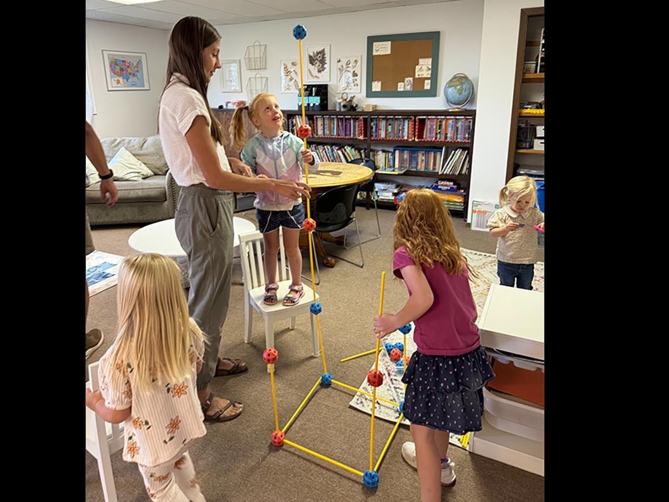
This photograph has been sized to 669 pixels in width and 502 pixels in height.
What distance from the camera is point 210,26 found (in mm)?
1635

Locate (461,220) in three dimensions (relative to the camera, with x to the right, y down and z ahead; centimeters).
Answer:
(140, -34, 527)

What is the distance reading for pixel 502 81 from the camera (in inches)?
180

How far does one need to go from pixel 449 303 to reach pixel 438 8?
457 centimetres

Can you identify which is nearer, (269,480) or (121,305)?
(121,305)

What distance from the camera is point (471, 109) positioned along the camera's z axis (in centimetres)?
514

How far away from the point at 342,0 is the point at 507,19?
157 cm

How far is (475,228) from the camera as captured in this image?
497 cm

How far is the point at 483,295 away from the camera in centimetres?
336

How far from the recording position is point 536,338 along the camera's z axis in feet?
5.38

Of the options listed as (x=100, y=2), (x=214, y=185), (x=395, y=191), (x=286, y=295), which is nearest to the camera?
(x=214, y=185)

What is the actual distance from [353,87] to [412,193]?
179 inches

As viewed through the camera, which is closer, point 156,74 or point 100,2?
point 100,2

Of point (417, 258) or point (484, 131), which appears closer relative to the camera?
point (417, 258)

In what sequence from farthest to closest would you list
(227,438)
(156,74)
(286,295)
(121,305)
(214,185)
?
(156,74) > (286,295) > (227,438) > (214,185) > (121,305)

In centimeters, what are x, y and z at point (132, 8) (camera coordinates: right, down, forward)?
(-214, -258, 495)

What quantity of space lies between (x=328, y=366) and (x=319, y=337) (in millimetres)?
255

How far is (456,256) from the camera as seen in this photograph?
4.93 ft

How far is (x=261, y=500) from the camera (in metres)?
1.67

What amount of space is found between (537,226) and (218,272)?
63.0 inches

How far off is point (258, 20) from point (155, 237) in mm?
4021

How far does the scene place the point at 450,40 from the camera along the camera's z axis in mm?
5138

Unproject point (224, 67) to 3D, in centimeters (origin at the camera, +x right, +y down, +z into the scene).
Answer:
(-154, -257, 660)
